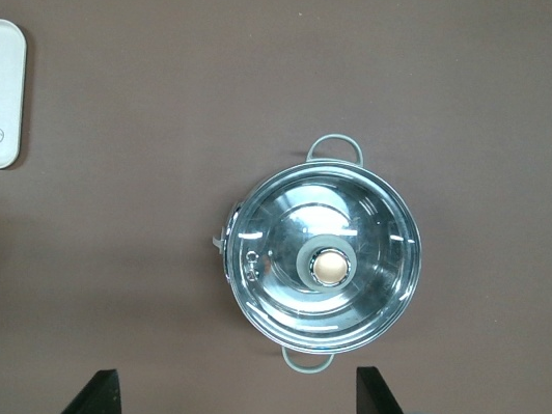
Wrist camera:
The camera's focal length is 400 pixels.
- the lidded steel pot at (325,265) left/right from fingers (cm): 8.0 to the right
- jaw tips to the lidded steel pot forward along the approach axis (cm): 28.2
